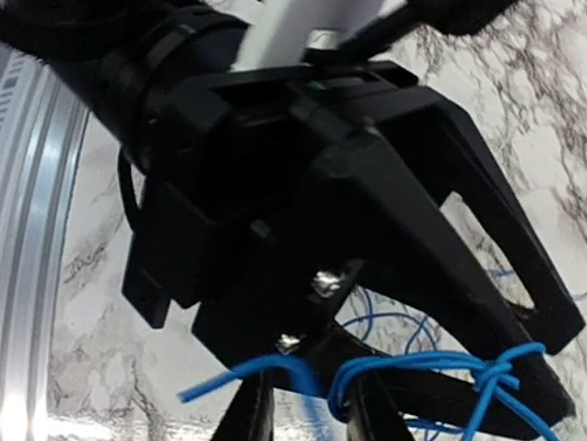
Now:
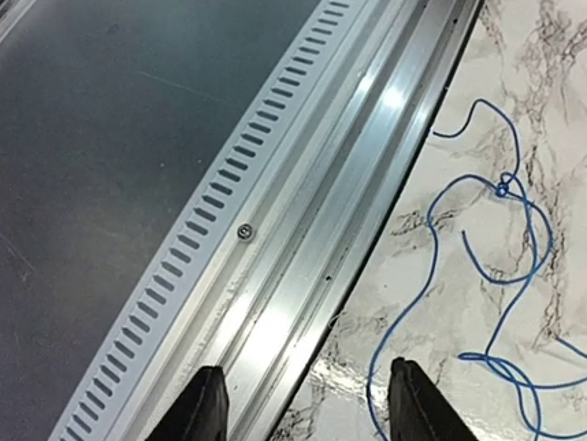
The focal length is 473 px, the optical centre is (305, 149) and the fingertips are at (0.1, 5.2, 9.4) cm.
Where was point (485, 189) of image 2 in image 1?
[122, 216]
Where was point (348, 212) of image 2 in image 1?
[34, 279]
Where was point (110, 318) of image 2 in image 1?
out of view
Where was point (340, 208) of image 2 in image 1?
[28, 279]
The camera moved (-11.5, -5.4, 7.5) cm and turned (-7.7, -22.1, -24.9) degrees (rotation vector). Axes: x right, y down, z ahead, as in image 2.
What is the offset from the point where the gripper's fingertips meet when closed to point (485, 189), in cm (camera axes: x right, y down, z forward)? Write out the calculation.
Same point in image 1: (122, 216)
Lens distortion: too large to triangulate
Depth ~ 28.1 cm
Right of the camera ~ 11.3 cm
Down from the camera ~ 2.5 cm
From the fingertips = (right, down, depth) - fingertips = (11.3, 2.5, 28.1) - (0.1, 5.2, 9.4) = (11.2, -2.7, 18.7) cm
Would the fingertips close on that exact spot? no
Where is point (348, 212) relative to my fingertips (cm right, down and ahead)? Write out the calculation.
Same point in image 1: (34, 279)
Lens distortion: too large to triangulate
Depth ~ 29.5 cm
Right of the camera = (x - centre x) * depth / focal length = (348 - 305) * 29.5 / 473 = 2.7 cm
Down from the camera = (y - centre y) * depth / focal length = (212 - 149) * 29.5 / 473 = 3.9 cm
From the fingertips = (right, down, depth) - fingertips = (2.7, 3.9, 29.5) - (0.1, 5.2, 9.4) = (2.6, -1.3, 20.1) cm
Would the fingertips close on that exact spot? no
